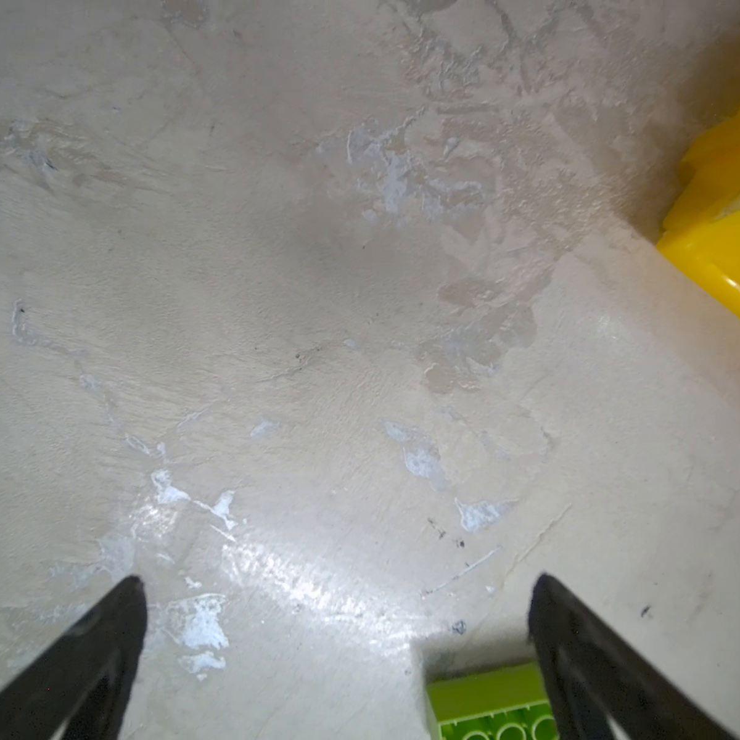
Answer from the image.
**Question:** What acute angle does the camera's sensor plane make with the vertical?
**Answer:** 80°.

